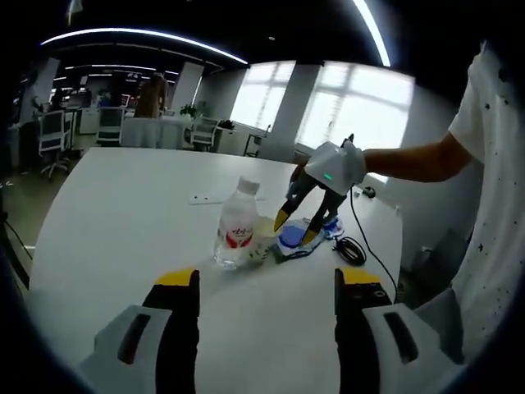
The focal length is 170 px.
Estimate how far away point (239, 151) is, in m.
3.75
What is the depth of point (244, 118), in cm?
408.1
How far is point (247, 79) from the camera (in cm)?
395.4
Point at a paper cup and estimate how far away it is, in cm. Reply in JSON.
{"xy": [263, 240], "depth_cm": 30.6}
